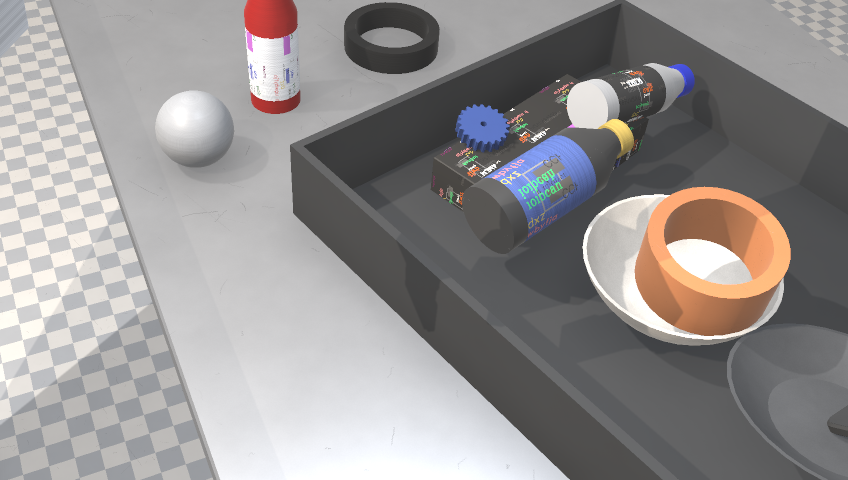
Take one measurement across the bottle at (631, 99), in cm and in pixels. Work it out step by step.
Real size ≈ 4.4 cm
Edges: (624, 70), (637, 119)
Apparent size = sqrt((637 - 624)^2 + (119 - 70)^2) = 51 px
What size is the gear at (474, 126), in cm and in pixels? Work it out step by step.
Real size ≈ 4.5 cm
Edges: (457, 121), (507, 135)
Apparent size = sqrt((507 - 457)^2 + (135 - 121)^2) = 52 px
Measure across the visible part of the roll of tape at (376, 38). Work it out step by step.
Real size ≈ 9.6 cm
Edges: (344, 38), (438, 38)
Apparent size = 438 - 344 = 94 px
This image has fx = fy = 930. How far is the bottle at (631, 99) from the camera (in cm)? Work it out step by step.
Depth = focal length * real size / apparent size = 930 * 4.4 / 51 = 80.2 cm
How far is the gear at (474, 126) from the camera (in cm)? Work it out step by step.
Depth = focal length * real size / apparent size = 930 * 4.5 / 52 = 80.5 cm
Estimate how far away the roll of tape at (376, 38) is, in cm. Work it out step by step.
Depth = focal length * real size / apparent size = 930 * 9.6 / 94 = 95.0 cm
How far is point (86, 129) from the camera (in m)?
2.226
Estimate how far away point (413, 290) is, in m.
0.677
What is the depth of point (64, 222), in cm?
199.9
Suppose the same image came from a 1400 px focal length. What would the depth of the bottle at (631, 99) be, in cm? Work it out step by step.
Depth = focal length * real size / apparent size = 1400 * 4.4 / 51 = 120.8 cm
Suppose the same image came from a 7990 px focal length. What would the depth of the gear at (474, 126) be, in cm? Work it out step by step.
Depth = focal length * real size / apparent size = 7990 * 4.5 / 52 = 691.4 cm
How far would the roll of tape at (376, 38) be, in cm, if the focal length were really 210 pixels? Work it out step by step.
Depth = focal length * real size / apparent size = 210 * 9.6 / 94 = 21.4 cm
